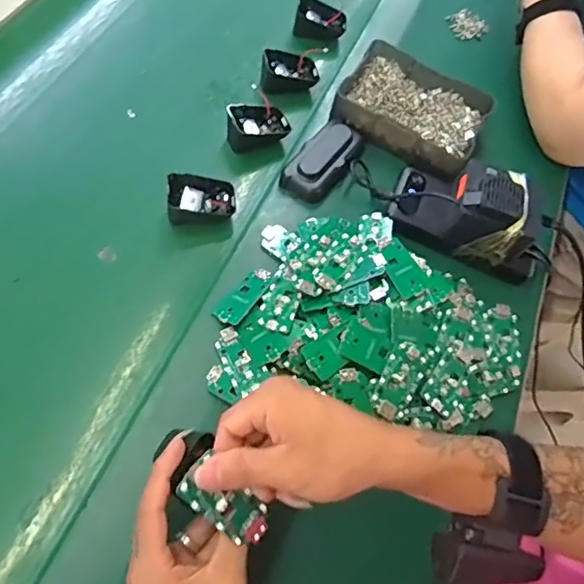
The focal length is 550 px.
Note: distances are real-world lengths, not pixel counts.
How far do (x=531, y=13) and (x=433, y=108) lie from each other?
6.38 inches

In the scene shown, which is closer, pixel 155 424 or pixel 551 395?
pixel 155 424

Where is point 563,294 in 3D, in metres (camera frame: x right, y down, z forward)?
(0.391, 0.000, 0.813)

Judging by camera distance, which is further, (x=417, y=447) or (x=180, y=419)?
(x=180, y=419)

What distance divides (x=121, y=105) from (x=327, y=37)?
0.910 ft

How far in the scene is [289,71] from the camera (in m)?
0.637

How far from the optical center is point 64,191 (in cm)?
63.7

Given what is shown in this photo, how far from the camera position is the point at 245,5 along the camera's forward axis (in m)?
0.708

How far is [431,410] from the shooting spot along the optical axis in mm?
479

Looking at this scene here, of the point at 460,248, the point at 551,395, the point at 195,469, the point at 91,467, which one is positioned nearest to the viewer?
the point at 195,469

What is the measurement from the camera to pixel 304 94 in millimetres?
655

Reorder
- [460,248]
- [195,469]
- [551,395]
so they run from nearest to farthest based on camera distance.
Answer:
[195,469], [460,248], [551,395]

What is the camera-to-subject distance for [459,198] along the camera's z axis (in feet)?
1.717

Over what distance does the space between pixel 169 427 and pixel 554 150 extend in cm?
52.5

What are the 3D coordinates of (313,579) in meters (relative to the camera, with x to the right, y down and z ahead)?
(0.018, 0.247, 0.510)

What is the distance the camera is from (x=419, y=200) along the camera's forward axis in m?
0.551

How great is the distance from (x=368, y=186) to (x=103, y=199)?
321mm

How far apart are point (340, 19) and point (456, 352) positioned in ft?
1.497

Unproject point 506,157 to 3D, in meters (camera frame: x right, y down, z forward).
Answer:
(0.272, -0.173, 0.693)

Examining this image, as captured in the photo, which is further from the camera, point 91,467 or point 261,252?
point 261,252

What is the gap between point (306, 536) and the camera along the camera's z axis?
521 mm

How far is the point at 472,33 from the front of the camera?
725mm

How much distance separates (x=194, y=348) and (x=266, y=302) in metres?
0.075
